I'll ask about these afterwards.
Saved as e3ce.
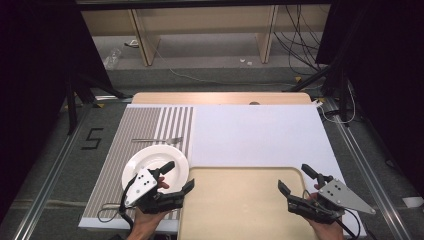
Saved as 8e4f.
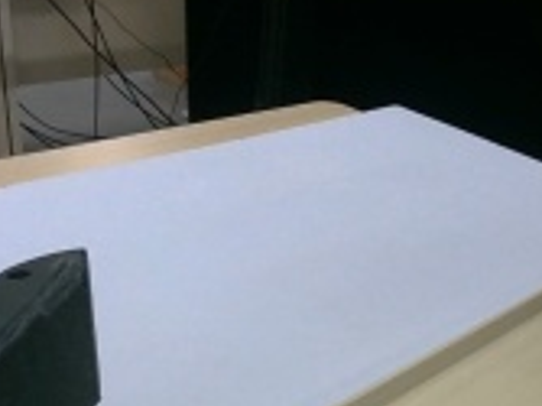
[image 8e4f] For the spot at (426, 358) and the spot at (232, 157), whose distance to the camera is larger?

The spot at (232, 157) sits farther back.

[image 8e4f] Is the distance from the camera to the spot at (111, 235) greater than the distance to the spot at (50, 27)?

No.

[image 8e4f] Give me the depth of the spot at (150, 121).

Depth: 2.21 m.

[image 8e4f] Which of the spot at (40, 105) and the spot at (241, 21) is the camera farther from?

Looks like the spot at (40, 105).

